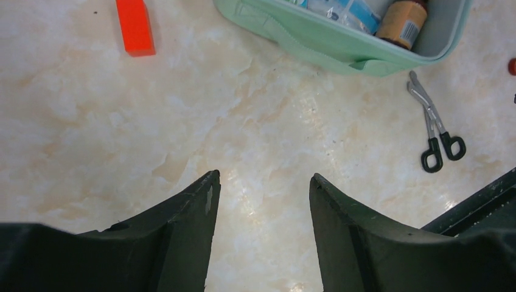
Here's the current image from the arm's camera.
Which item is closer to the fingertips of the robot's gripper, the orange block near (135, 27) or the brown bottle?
orange block

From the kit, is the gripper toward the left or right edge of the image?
left

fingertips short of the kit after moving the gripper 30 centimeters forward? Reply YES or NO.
NO

